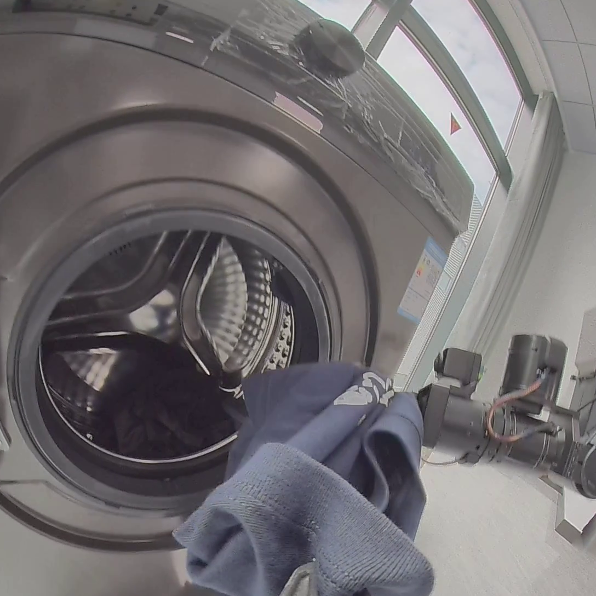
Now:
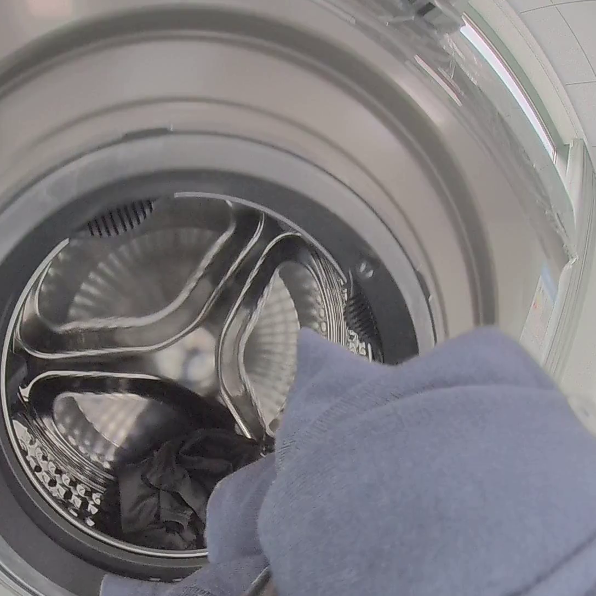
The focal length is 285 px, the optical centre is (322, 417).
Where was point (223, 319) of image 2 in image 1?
[181, 283]
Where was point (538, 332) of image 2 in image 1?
[424, 290]
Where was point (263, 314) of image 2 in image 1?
[214, 272]
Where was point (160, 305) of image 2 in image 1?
[128, 277]
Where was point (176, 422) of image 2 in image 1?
[146, 365]
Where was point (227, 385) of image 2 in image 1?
[187, 332]
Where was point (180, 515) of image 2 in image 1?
[162, 436]
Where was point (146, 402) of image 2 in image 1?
[118, 353]
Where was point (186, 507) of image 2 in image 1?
[166, 430]
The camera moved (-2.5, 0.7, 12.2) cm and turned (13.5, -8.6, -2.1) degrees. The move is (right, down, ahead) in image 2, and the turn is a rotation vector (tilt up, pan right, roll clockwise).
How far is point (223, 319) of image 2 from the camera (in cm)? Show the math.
Same point in image 1: (181, 283)
Lens distortion: too large to triangulate
Depth ≈ 36.8 cm
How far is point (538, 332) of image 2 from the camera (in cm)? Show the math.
Same point in image 1: (424, 290)
Lens distortion: too large to triangulate
Depth ≈ 24.9 cm
